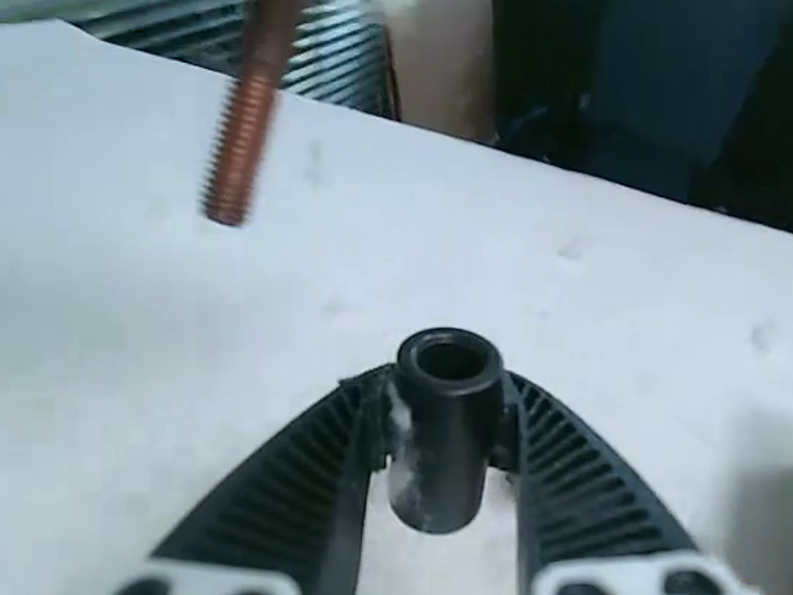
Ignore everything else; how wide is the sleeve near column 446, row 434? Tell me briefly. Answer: My estimate is 0.8 inches.
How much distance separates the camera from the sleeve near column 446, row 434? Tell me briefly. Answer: Maybe 4.6 inches.
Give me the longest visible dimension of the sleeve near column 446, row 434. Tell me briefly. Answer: Roughly 1.6 inches at its longest.
